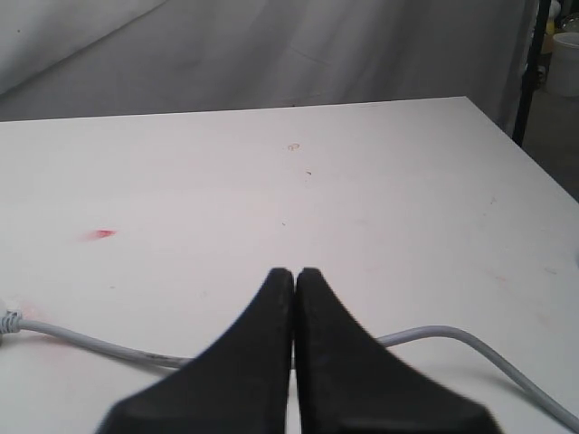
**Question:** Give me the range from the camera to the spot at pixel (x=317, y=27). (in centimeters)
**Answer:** The spot at pixel (x=317, y=27) sits about 88.7 cm away.

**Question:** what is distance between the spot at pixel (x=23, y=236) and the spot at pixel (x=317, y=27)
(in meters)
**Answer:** About 0.667 m, straight-line.

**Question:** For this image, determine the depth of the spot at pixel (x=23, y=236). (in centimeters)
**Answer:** Close to 43.1 cm.

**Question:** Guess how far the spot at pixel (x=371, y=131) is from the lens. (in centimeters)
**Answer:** Estimated at 59.8 cm.

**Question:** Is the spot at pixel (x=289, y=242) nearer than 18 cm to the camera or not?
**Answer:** no

